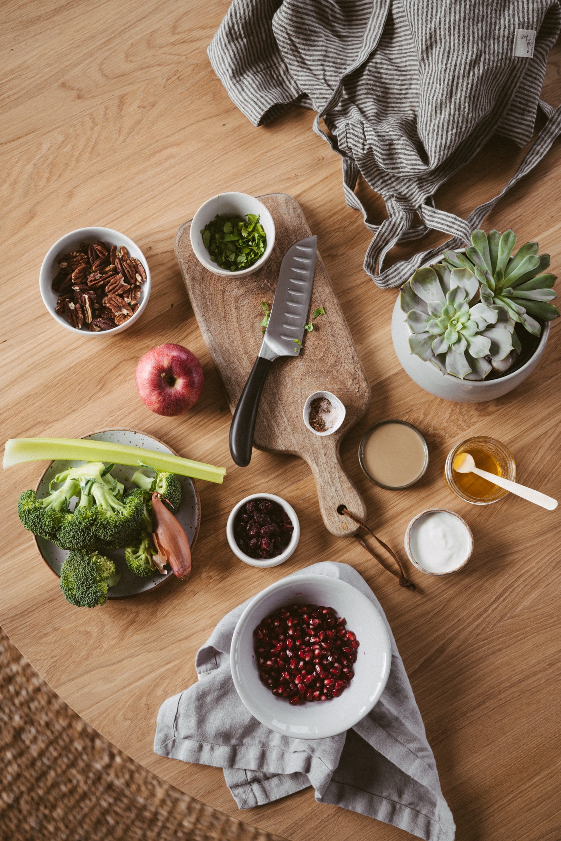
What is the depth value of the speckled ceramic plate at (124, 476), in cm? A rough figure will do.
~77 cm

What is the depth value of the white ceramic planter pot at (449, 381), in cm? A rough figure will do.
~67 cm

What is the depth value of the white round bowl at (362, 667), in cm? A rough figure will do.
~67 cm

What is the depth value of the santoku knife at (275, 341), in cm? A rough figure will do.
~78 cm

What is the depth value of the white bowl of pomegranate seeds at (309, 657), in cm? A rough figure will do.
~67 cm

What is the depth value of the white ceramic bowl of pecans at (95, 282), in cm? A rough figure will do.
~76 cm

